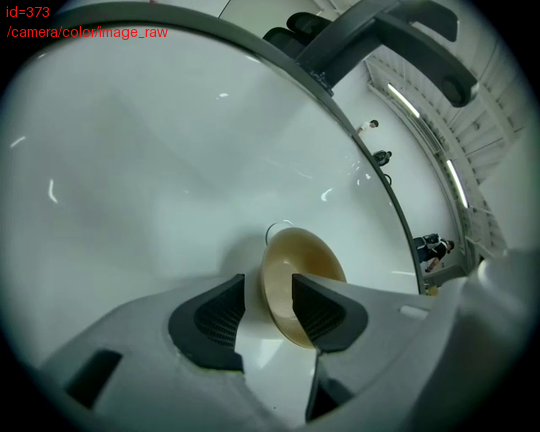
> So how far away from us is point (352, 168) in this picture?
Approx. 239 mm
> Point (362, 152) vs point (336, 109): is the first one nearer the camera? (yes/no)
No
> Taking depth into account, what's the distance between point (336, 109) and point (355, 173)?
Approx. 177 mm
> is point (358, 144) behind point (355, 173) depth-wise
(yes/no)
No
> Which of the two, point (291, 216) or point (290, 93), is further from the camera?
Point (291, 216)
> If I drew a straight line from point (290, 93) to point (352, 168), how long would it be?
Approx. 228 mm
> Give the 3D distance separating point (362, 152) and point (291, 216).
Approx. 218 mm
